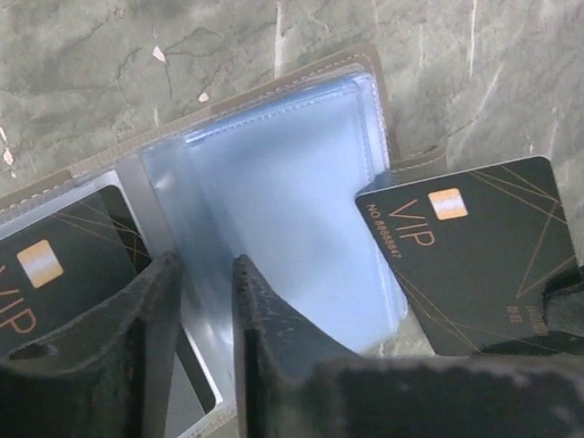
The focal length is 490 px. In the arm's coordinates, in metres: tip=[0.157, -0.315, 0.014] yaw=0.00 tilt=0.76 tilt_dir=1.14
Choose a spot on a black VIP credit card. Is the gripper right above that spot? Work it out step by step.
Black VIP credit card: at (15, 290)
Going straight down, the gripper lands at: (203, 263)
Gap right in the picture ≈ -0.053 m
Gap up in the picture ≈ -0.001 m
Picture right, in the arm's axes = (cos(yaw), sin(yaw)) = (cos(0.00), sin(0.00)) = (1.000, 0.000)
Picture up, in the arm's axes = (-sin(yaw), cos(yaw)) = (0.000, 1.000)
Move = gap right × picture right + gap up × picture up = -0.053 × (1.000, 0.000) + (-0.001) × (0.000, 1.000) = (-0.053, -0.001) m
Goal = tip + move = (0.157, -0.315) + (-0.053, -0.001) = (0.104, -0.316) m
Length of the move = √((-0.053)² + (-0.001)²) = 0.053 m
Lined up (within 0.02 m)? 0.053 ≥ 0.02, so no
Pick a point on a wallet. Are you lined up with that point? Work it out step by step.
Wallet: at (233, 184)
Going straight down, the gripper lands at: (203, 263)
Gap right in the picture ≈ 0.009 m
Gap up in the picture ≈ 0.024 m
Picture right, in the arm's axes = (cos(yaw), sin(yaw)) = (cos(0.00), sin(0.00)) = (1.000, 0.000)
Picture up, in the arm's axes = (-sin(yaw), cos(yaw)) = (0.000, 1.000)
Move = gap right × picture right + gap up × picture up = 0.009 × (1.000, 0.000) + 0.024 × (0.000, 1.000) = (0.009, 0.024) m
Goal = tip + move = (0.157, -0.315) + (0.009, 0.024) = (0.166, -0.291) m
Length of the move = √(0.009² + 0.024²) = 0.026 m
Lined up (within 0.02 m)? 0.026 ≥ 0.02, so no
